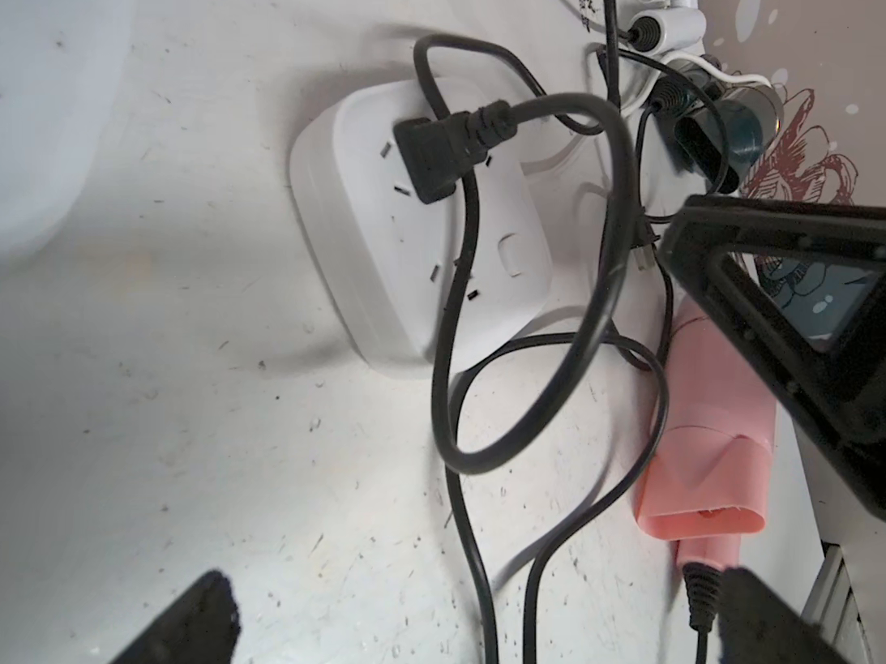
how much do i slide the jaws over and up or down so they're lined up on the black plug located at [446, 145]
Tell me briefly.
Adjust 0.9 cm left and 4.4 cm up.
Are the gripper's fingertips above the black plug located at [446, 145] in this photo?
No.
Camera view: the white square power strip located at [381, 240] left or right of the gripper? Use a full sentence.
For the white square power strip located at [381, 240], it's left.
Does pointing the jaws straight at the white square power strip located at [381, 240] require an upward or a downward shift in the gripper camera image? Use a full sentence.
It has to go up to point at the white square power strip located at [381, 240].
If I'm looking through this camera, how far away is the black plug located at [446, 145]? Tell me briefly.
Somewhere near 18.6 cm.
